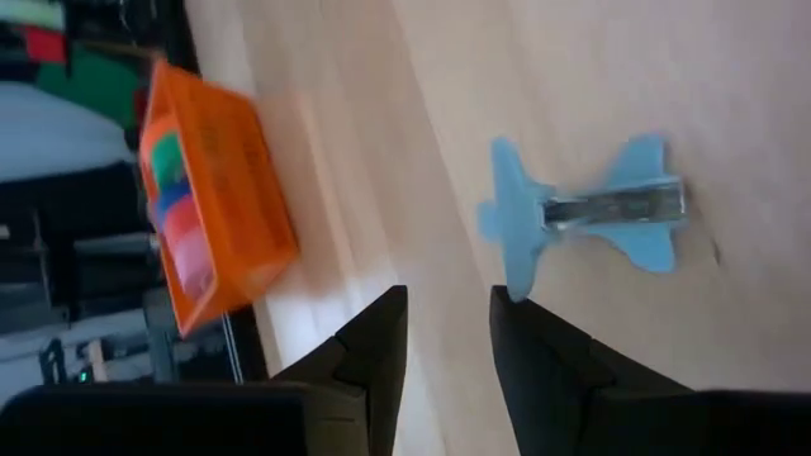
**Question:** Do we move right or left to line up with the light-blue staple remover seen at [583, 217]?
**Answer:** right

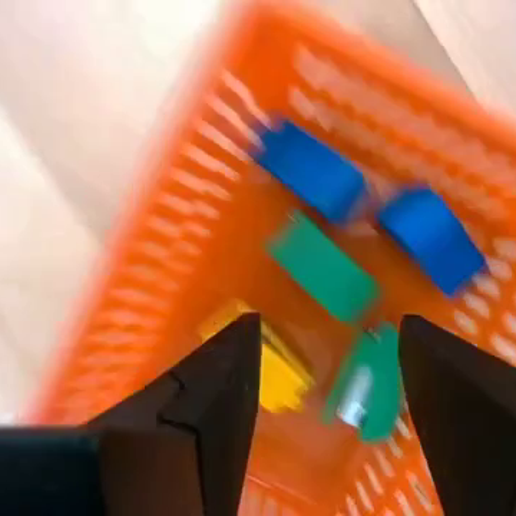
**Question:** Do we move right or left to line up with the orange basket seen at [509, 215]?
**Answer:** right

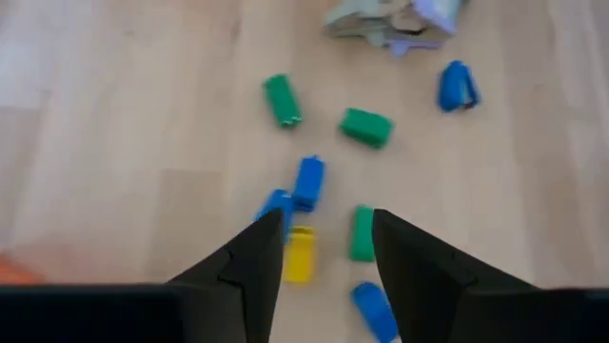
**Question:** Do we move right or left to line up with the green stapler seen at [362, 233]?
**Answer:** right

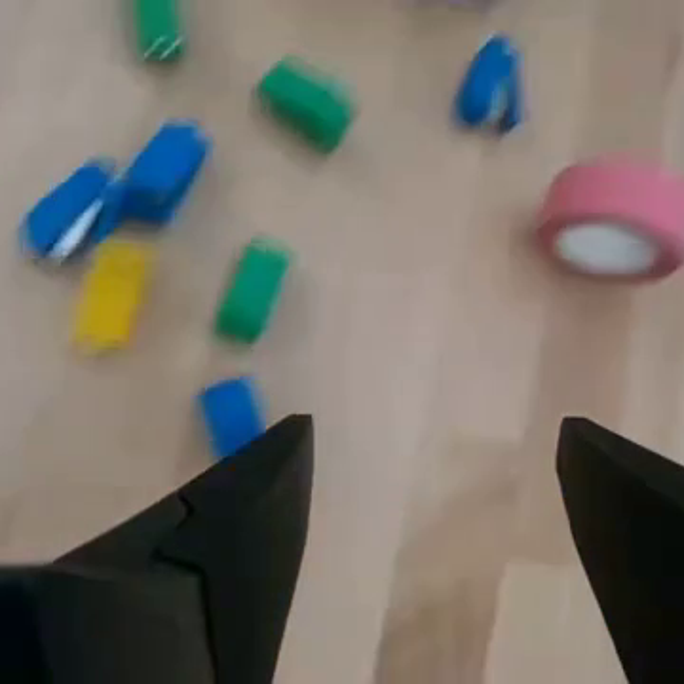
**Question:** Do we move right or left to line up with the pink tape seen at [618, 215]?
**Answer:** right

